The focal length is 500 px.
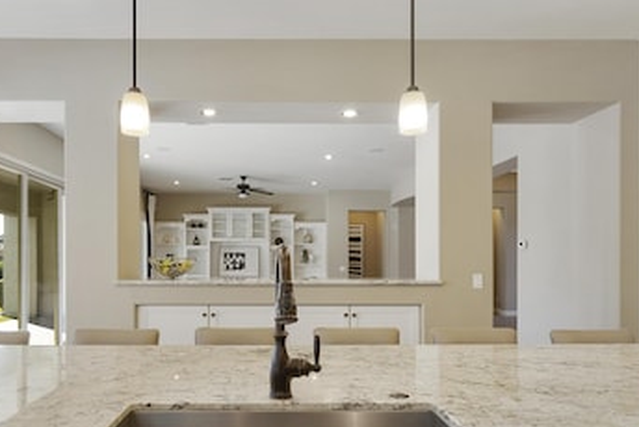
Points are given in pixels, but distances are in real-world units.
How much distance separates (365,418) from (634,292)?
3.20 m

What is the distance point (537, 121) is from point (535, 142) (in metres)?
0.78

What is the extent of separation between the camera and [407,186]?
829 cm

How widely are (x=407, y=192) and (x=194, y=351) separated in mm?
6918

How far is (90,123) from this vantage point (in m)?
3.43

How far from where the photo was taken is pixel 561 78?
3.72m

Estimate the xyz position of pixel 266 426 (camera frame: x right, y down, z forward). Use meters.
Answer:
(-0.13, 0.51, 1.13)

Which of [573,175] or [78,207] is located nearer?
[78,207]

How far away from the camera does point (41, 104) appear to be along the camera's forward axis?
3.49m

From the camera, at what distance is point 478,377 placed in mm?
1403

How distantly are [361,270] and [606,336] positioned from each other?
8243 mm

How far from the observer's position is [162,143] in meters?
6.16

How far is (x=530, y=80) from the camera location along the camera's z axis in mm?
3709

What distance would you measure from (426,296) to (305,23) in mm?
2011

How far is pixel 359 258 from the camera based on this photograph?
34.5 feet

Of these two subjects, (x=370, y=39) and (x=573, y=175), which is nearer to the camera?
(x=370, y=39)

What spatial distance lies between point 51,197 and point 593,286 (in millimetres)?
5689

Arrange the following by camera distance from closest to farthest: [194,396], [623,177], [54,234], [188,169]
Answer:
[194,396]
[623,177]
[54,234]
[188,169]

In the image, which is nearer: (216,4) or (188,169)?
(216,4)

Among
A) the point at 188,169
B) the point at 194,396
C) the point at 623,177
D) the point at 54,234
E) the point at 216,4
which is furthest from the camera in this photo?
the point at 188,169

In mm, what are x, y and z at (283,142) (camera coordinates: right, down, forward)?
(-473, -847, 6154)

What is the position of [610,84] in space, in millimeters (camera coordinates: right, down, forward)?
(2007, -876, 3723)

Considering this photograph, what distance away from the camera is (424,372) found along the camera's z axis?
1.47m
